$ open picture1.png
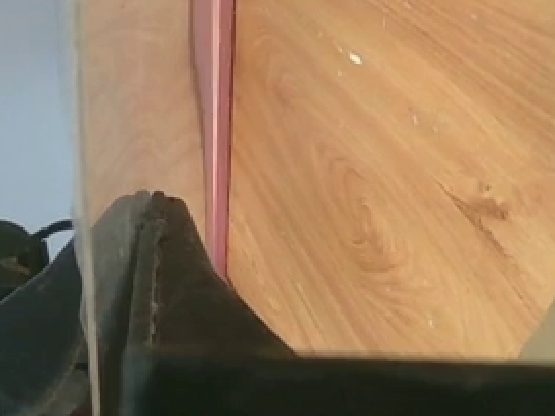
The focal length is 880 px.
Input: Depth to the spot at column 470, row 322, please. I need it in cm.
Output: 22.4cm.
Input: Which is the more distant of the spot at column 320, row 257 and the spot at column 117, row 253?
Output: The spot at column 320, row 257.
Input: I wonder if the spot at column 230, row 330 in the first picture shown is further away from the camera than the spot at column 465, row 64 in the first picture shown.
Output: No.
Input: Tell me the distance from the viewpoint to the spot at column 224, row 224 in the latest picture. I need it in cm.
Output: 41.2cm.
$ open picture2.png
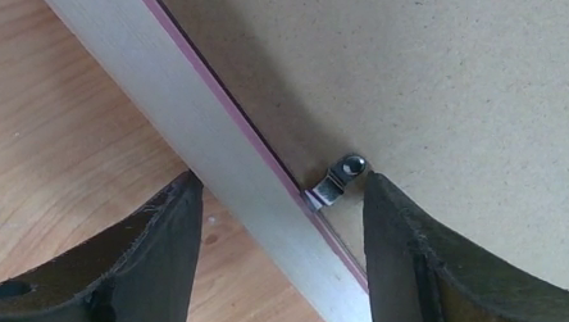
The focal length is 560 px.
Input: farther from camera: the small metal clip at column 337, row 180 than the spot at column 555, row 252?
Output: No.
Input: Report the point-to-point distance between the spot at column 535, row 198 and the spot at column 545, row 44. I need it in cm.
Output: 5.1cm.
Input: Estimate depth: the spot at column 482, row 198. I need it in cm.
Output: 16.6cm.
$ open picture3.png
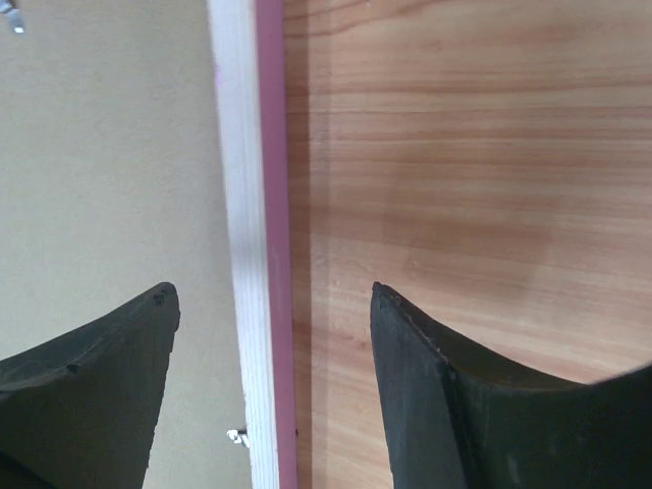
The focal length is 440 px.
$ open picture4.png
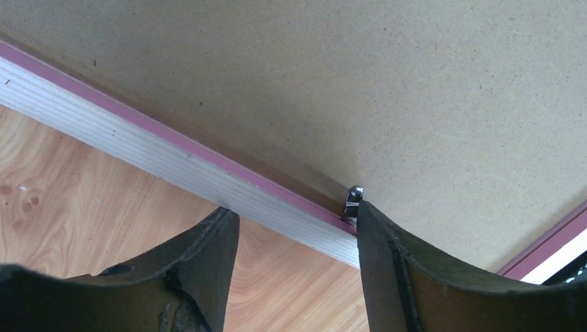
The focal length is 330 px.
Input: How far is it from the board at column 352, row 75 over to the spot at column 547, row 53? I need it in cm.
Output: 7.9cm.
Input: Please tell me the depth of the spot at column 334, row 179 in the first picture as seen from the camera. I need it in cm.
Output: 29.5cm.
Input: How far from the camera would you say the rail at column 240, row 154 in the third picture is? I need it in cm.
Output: 14.4cm.
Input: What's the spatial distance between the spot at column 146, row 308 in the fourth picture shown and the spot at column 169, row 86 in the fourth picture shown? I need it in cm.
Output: 9.0cm.
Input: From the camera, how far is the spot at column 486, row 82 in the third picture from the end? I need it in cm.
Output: 14.4cm.
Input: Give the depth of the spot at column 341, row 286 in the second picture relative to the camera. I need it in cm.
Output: 15.8cm.
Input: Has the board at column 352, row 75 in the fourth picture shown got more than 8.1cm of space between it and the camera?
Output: Yes.
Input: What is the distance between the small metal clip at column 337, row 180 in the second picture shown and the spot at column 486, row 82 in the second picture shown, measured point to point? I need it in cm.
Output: 4.7cm.
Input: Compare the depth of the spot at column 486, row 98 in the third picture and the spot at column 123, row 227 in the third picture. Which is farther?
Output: The spot at column 123, row 227 in the third picture.
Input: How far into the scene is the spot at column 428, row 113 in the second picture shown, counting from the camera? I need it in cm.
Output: 14.7cm.
